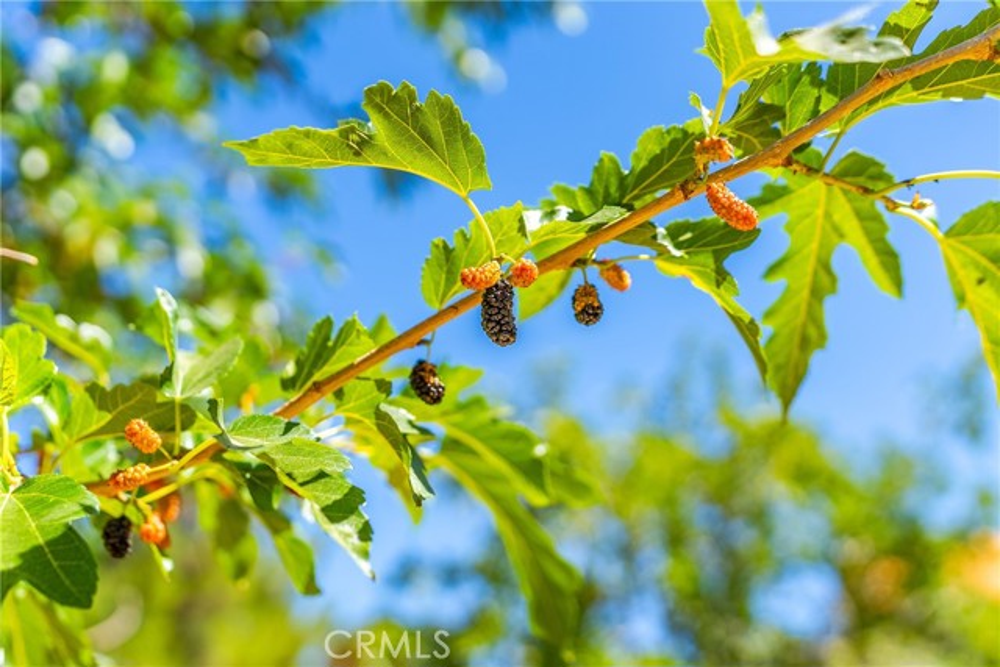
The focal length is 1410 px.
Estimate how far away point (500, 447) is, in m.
0.506
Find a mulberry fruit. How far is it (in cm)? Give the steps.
Position in the image: (499, 314)
Edge pixels: (499, 281), (502, 345)
Size in the image = √((502 − 499)² + (345 − 281)²) = 64 px
Real size ≈ 1.9 cm
Distance from the camera = focal length × real size / size in the image = 1410 × 1.9 / 64 = 41.9 cm
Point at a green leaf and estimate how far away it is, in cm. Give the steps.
Position in the image: (383, 141)
Edge pixels: (224, 144), (480, 144)
Size in the image = 480 − 224 = 256 px
Real size ≈ 7.5 cm
Distance from the camera = focal length × real size / size in the image = 1410 × 7.5 / 256 = 41.3 cm
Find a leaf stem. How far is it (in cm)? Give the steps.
Position in the image: (939, 178)
Edge pixels: (875, 191), (999, 172)
Size in the image = √((999 − 875)² + (191 − 172)²) = 125 px
Real size ≈ 3.8 cm
Distance from the camera = focal length × real size / size in the image = 1410 × 3.8 / 125 = 42.9 cm
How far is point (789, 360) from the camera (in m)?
0.516
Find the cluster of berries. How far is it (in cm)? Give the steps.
Position in the image: (135, 481)
Edge pixels: (124, 556), (144, 422)
Size in the image = √((144 − 124)² + (556 − 422)²) = 135 px
Real size ≈ 4.4 cm
Distance from the camera = focal length × real size / size in the image = 1410 × 4.4 / 135 = 46.0 cm
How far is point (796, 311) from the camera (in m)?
0.519
